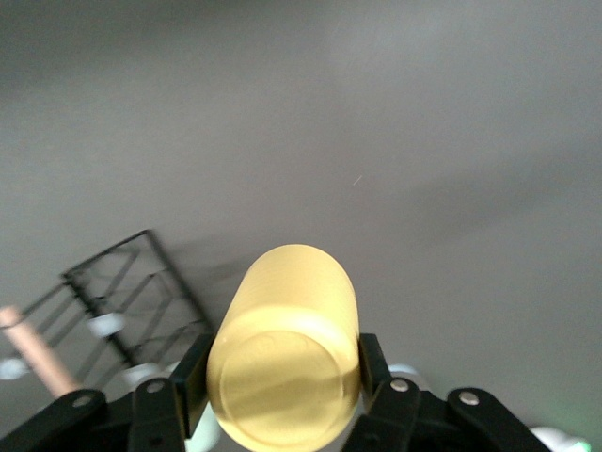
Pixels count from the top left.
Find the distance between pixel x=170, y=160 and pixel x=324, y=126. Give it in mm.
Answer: 194 mm
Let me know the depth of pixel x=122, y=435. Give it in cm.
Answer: 9 cm
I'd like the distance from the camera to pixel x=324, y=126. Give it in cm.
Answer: 45 cm
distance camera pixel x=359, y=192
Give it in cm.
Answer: 47 cm
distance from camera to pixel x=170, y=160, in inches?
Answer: 18 in
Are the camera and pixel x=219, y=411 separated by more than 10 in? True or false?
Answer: false
